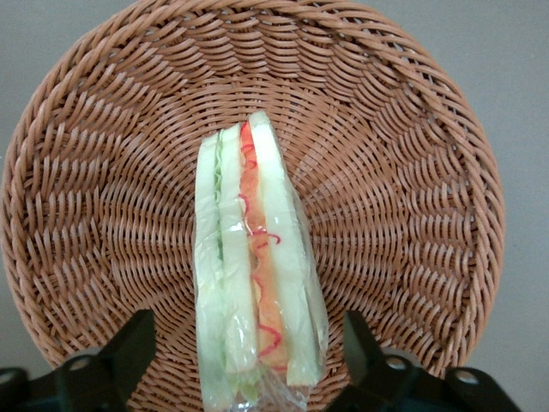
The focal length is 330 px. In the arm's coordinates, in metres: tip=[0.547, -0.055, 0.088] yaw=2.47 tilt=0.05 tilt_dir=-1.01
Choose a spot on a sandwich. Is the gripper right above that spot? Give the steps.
Sandwich: at (253, 275)
Spot straight below the gripper: (252, 317)
Gap right in the image ≈ 0.004 m
Gap up in the image ≈ 0.029 m
Image right, in the arm's axes = (cos(yaw), sin(yaw)) = (cos(2.47), sin(2.47)) = (-0.783, 0.622)
Image up, in the arm's axes = (-sin(yaw), cos(yaw)) = (-0.622, -0.783)
Move = gap right · image right + gap up · image up = 0.004 · (-0.783, 0.622) + 0.029 · (-0.622, -0.783) = (-0.021, -0.020) m
Target = tip + move = (0.547, -0.055) + (-0.021, -0.020) = (0.526, -0.075) m
Distance to move = √((-0.021)² + (-0.020)²) = 0.029 m
Lined up (within 0.02 m)? 0.029 ≥ 0.02, so no
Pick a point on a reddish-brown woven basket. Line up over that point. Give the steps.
Reddish-brown woven basket: at (413, 172)
Spot straight below the gripper: (252, 317)
Gap right in the image ≈ 0.097 m
Gap up in the image ≈ 0.067 m
Image right, in the arm's axes = (cos(yaw), sin(yaw)) = (cos(2.47), sin(2.47)) = (-0.783, 0.622)
Image up, in the arm's axes = (-sin(yaw), cos(yaw)) = (-0.622, -0.783)
Move = gap right · image right + gap up · image up = 0.097 · (-0.783, 0.622) + 0.067 · (-0.622, -0.783) = (-0.118, 0.008) m
Target = tip + move = (0.547, -0.055) + (-0.118, 0.008) = (0.429, -0.047) m
Distance to move = √((-0.118)² + 0.008²) = 0.118 m
Lined up already (within 0.02 m)? 0.118 ≥ 0.02, so no
